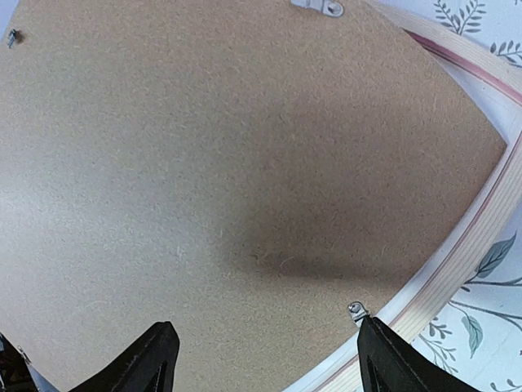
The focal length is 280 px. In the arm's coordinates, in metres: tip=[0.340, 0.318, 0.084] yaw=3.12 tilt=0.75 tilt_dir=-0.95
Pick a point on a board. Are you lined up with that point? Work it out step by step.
Board: pixel (204, 147)
Going straight down, the gripper lands at: (310, 306)
Error right in the picture ≈ -0.041 m
Error up in the picture ≈ 0.082 m
Picture right, in the arm's axes = (cos(yaw), sin(yaw)) = (cos(3.12), sin(3.12)) = (-1.000, 0.022)
Picture up, in the arm's axes = (-sin(yaw), cos(yaw)) = (-0.022, -1.000)
Move = error right × picture right + error up × picture up = -0.041 × (-1.000, 0.022) + 0.082 × (-0.022, -1.000) = (0.039, -0.083) m
Target = tip + move = (0.340, 0.318) + (0.039, -0.083) = (0.379, 0.235) m
Distance to move = √(0.039² + (-0.083)²) = 0.092 m
Lined up (within 0.02 m)? 0.092 ≥ 0.02, so no
